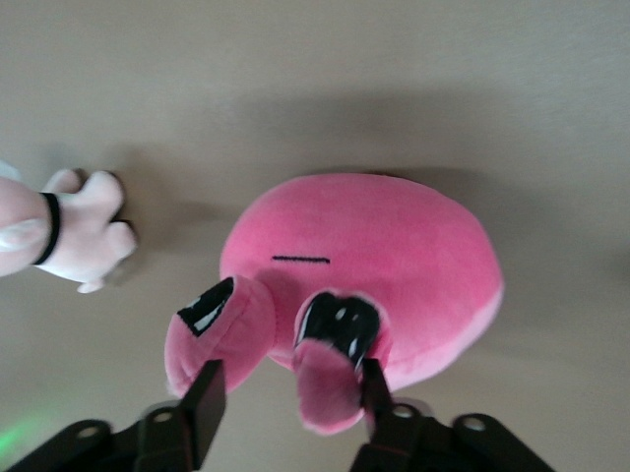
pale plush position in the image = (68, 231)
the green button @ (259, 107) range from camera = green button not found
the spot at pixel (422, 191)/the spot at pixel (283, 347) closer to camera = the spot at pixel (283, 347)
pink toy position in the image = (383, 246)
